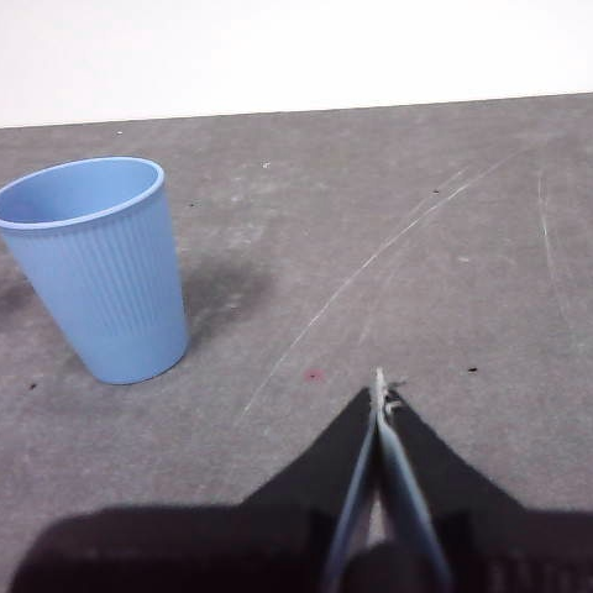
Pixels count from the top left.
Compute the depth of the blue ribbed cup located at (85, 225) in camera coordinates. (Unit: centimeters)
25.5
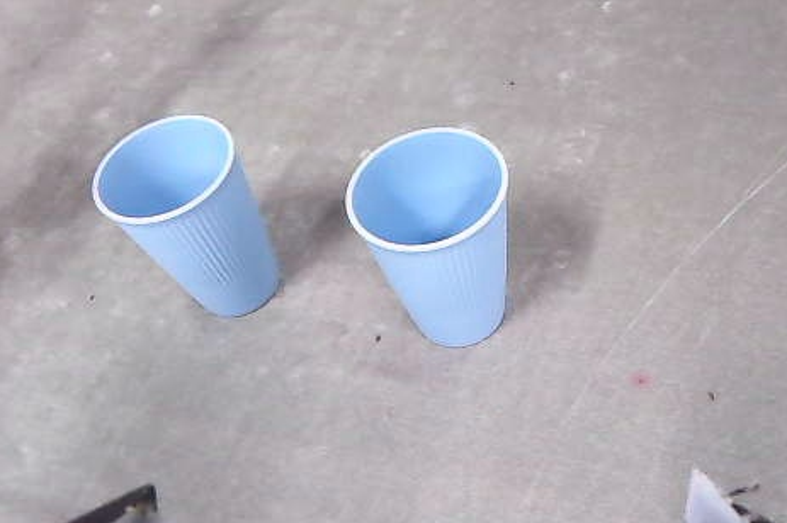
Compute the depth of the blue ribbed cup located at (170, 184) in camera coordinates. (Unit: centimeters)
46.8
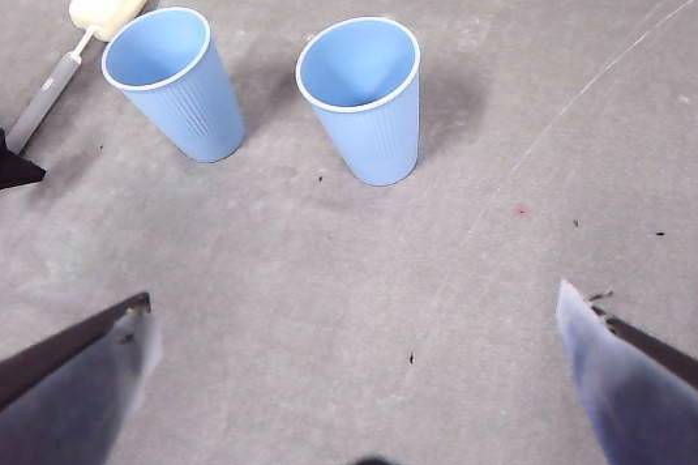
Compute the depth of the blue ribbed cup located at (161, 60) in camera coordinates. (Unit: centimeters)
46.8
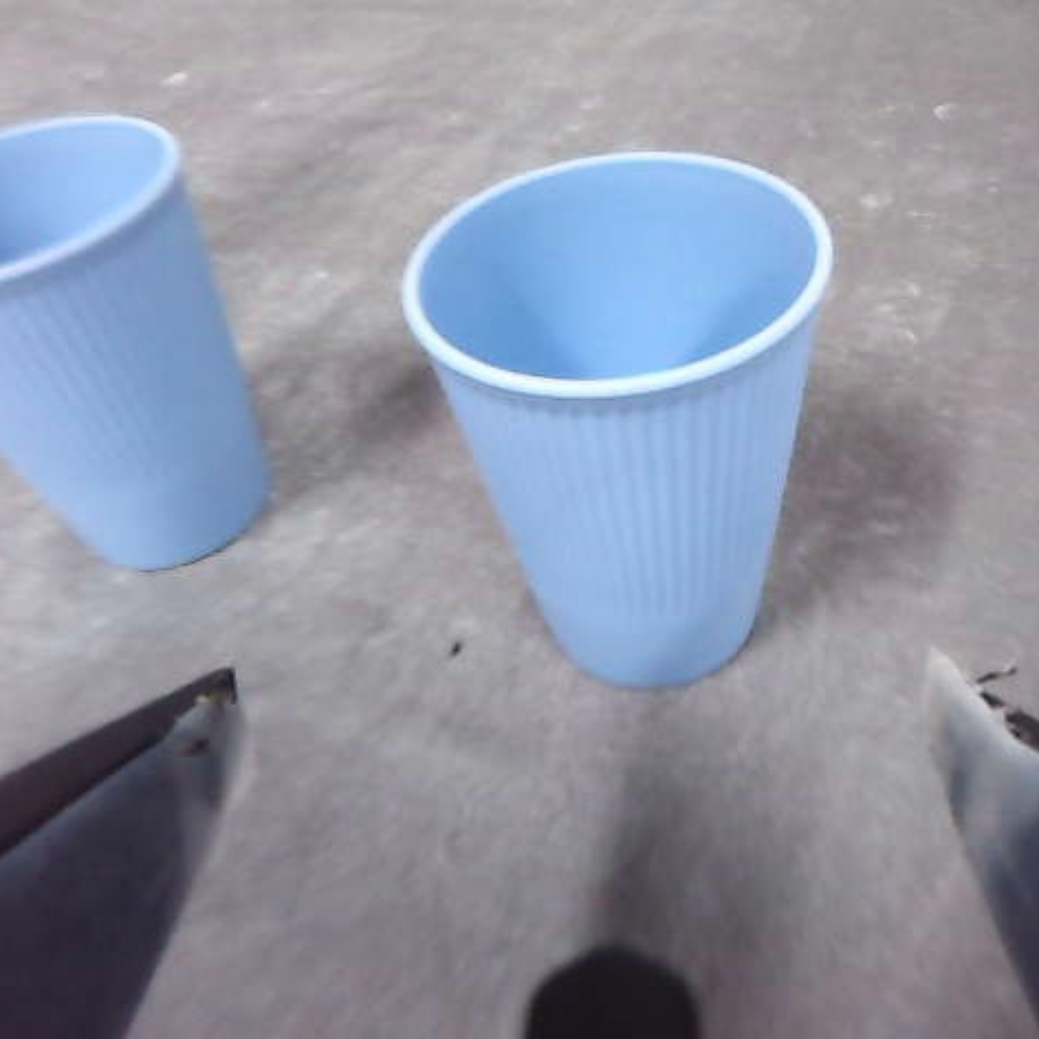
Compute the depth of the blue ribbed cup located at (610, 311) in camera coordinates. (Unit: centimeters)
24.0
